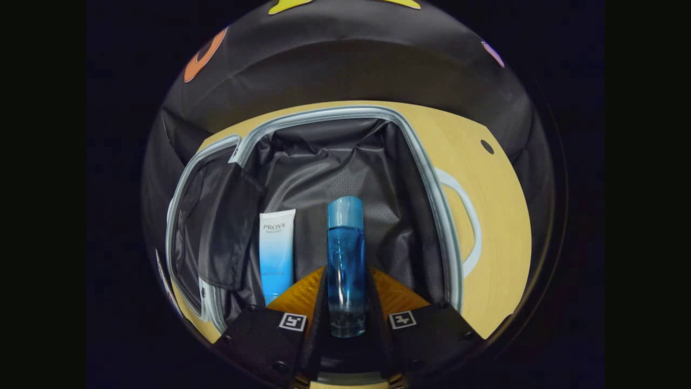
Q: Range to the surface at x=285, y=119 in cm?
A: ~24.4 centimeters
Q: If you measured straight from the surface at x=453, y=204 to the surface at x=285, y=119 with a ruler, what would you get in cm?
A: ~31.7 centimeters
Q: What's the depth to the surface at x=496, y=233 in cm?
A: ~21.7 centimeters
Q: Please report the distance between the lens and the surface at x=299, y=156. Report lengths in cm.
A: ~29.3 centimeters
Q: Now determine: the surface at x=453, y=204 or the surface at x=466, y=288, which is farther from the camera?
A: the surface at x=453, y=204
Q: Please give distance of the surface at x=485, y=288 from the surface at x=496, y=233. Report lengths in cm.
A: ~10.8 centimeters
Q: Could you estimate how far the surface at x=460, y=290 is from the camera in cm?
A: ~11.9 centimeters
Q: What distance is the surface at x=485, y=288 from the camera at in cm?
A: ~18.2 centimeters
